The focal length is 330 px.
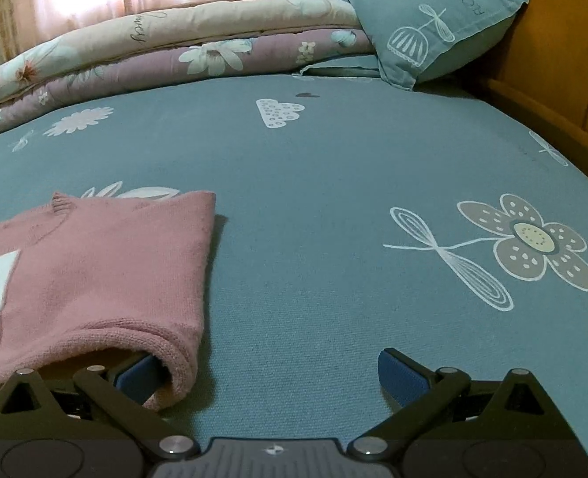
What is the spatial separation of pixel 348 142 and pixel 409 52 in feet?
1.311

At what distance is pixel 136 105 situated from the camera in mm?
578

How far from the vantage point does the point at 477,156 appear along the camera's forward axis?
0.391 metres

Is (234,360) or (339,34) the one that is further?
(339,34)

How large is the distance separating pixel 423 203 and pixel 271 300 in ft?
0.584

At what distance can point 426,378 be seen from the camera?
94 mm

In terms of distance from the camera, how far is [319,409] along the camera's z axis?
14.4 centimetres

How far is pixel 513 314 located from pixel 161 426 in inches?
8.85

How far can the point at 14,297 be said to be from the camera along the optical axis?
5.57 inches

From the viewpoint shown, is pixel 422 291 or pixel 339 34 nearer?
pixel 422 291

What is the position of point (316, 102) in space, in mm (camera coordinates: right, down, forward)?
(40, -229, 519)

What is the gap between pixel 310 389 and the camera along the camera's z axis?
152 mm

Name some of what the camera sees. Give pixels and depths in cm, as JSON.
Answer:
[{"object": "teal floral bedsheet", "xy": [330, 191], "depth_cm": 29.9}]

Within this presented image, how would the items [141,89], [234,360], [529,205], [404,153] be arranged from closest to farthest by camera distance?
1. [234,360]
2. [529,205]
3. [404,153]
4. [141,89]

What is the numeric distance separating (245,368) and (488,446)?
0.133m

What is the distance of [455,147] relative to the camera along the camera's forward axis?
0.403 m

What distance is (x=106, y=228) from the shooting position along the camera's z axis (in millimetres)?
192

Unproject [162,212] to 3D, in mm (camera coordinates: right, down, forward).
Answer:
(-86, -19, 204)
